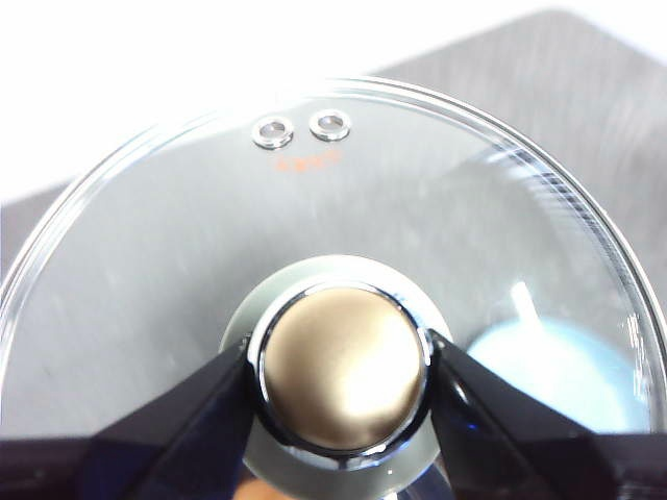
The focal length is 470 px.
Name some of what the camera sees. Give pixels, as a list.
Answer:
- lid glass [551,374]

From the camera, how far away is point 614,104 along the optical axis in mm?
748

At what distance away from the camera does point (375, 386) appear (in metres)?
0.102

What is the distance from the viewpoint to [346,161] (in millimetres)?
683

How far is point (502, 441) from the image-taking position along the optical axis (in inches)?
3.16

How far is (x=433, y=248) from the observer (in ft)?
1.936

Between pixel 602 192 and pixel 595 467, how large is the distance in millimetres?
674

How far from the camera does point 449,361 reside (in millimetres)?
108

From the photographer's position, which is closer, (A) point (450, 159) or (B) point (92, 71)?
(B) point (92, 71)

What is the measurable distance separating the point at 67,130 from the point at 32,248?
1.705 ft

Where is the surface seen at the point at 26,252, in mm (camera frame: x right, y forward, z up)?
(-120, 181, -1)

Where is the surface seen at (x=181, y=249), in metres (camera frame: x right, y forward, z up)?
(-0.199, 0.591, 0.001)

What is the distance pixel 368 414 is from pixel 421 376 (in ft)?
0.048

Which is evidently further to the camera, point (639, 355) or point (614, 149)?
point (614, 149)

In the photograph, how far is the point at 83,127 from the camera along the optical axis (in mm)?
629

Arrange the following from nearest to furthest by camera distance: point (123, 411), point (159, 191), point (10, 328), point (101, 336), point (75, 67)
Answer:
point (10, 328) < point (123, 411) < point (101, 336) < point (75, 67) < point (159, 191)

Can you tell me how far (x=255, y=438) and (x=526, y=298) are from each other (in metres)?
0.488

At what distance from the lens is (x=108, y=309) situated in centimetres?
54.3
